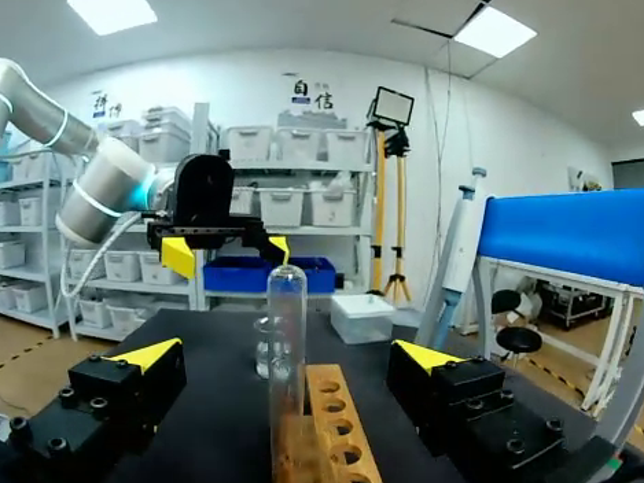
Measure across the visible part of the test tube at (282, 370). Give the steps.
True span: about 1.8 cm
Edges: (269, 370), (304, 370)
Apparent span = 304 - 269 = 35 px
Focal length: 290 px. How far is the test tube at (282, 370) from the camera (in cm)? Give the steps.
Depth = focal length * true span / apparent span = 290 * 1.8 / 35 = 14.9 cm
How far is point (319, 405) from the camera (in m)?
0.212
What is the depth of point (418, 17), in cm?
159.9
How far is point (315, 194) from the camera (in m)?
1.777
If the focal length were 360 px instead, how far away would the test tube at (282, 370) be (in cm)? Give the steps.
Depth = focal length * true span / apparent span = 360 * 1.8 / 35 = 18.5 cm
